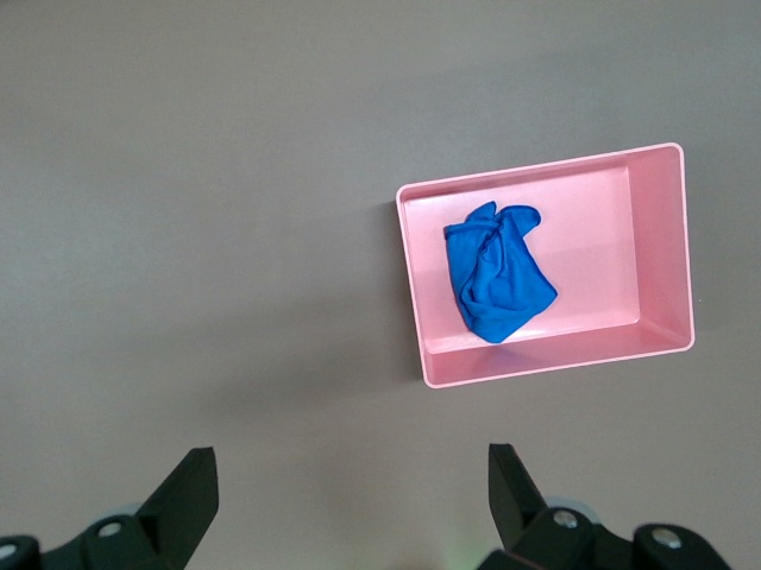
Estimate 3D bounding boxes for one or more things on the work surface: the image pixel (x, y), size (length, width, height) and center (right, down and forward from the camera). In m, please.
pink plastic bin: [611, 238]; [0.322, 0.245, 0.087]; [0.198, -0.025, 0.579] m

